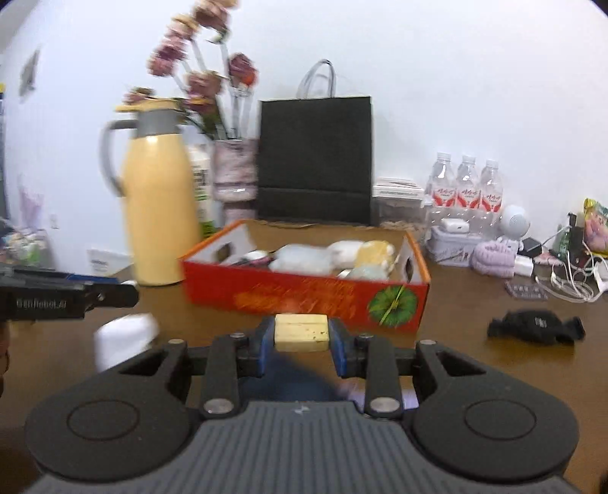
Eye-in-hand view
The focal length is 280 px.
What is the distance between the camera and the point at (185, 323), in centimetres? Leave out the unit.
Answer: 33.8
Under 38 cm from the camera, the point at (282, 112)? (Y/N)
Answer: N
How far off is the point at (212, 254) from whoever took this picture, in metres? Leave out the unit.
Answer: 0.438
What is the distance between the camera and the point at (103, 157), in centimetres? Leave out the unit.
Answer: 33.5
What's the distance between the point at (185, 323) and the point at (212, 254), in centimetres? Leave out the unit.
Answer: 13.4
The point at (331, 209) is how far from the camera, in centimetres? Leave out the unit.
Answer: 57.5
